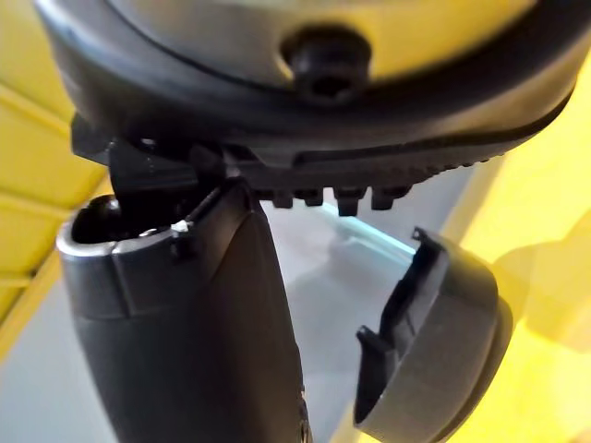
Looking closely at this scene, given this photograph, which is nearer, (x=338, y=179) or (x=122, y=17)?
(x=122, y=17)

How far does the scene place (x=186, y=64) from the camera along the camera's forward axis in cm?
4.9

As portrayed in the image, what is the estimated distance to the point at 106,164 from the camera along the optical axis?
0.228ft

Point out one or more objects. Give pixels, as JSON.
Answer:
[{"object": "housing", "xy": [435, 341]}]

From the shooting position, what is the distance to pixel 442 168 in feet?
0.250

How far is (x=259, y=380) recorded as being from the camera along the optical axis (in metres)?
0.072

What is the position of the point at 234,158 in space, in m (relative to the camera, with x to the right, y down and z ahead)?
(-0.017, -0.017, 0.070)

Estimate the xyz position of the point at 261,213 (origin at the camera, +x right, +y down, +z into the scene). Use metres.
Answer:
(-0.011, -0.003, 0.079)

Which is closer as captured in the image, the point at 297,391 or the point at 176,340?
the point at 176,340

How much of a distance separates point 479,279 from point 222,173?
0.105m

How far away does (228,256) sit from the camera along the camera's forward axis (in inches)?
2.44

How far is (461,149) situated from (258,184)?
54 mm

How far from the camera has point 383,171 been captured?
0.078m

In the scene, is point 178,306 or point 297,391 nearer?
point 178,306

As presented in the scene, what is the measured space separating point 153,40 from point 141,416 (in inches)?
2.91

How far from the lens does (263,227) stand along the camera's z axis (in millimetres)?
78

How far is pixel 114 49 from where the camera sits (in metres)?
0.047
